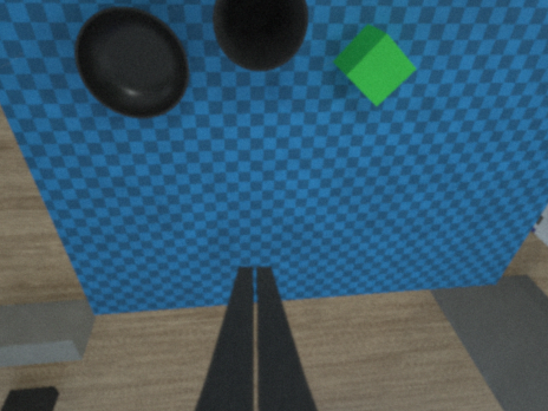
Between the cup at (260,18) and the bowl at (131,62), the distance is 156 millimeters.
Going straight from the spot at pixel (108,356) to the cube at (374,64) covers 2186 millimeters.
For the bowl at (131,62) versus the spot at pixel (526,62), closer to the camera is the bowl at (131,62).
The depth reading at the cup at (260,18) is 371 millimeters.
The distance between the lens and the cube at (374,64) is 369 millimeters.
